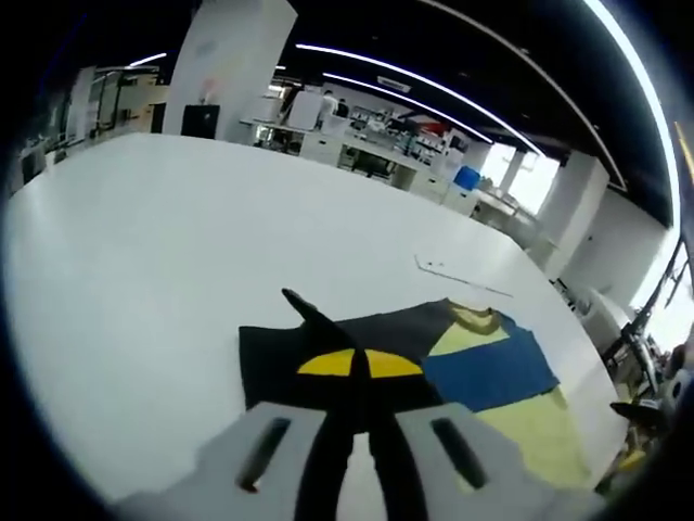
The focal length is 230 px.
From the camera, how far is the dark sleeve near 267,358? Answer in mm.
196
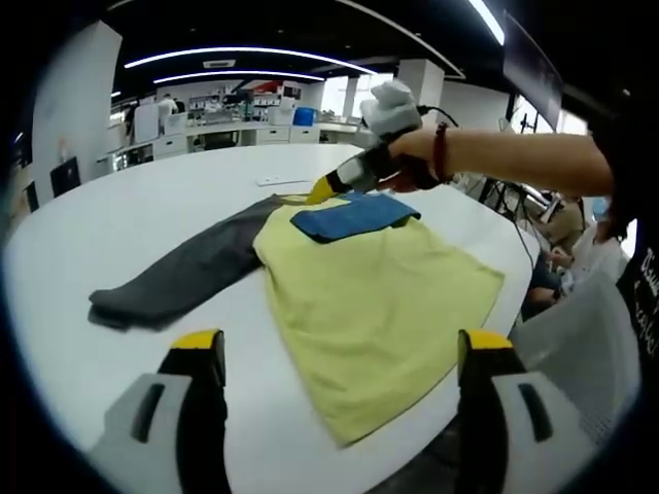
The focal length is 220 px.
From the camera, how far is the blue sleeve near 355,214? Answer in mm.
431
